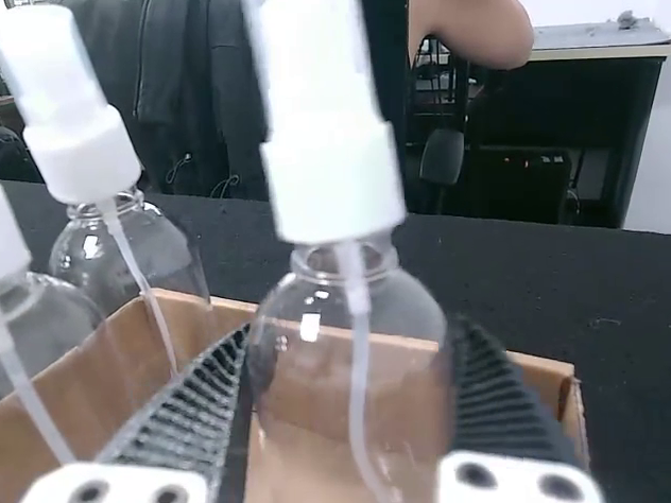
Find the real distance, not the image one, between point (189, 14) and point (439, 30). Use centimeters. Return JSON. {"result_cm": 39}
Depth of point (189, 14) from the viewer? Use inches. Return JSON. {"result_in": 18}
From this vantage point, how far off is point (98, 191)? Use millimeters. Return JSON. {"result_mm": 120}
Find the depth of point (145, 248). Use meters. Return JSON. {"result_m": 0.14}
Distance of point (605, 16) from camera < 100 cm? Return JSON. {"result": false}
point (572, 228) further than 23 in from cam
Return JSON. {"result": false}
